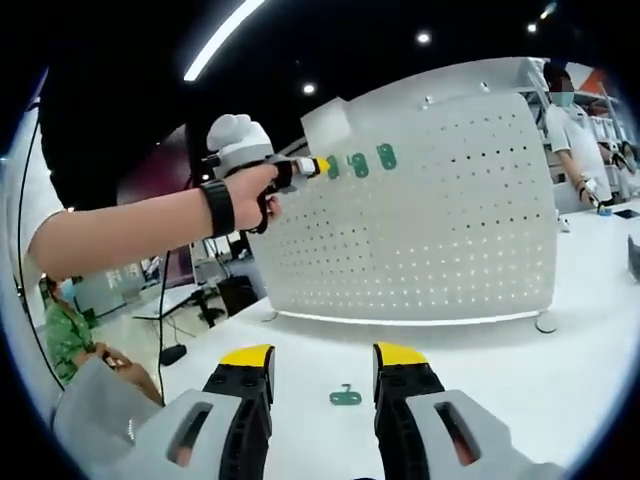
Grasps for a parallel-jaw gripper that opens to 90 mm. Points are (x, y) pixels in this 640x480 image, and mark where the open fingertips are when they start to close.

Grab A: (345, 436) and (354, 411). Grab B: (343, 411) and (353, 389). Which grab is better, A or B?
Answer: B

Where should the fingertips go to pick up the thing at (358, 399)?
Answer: [[316, 401], [378, 397]]

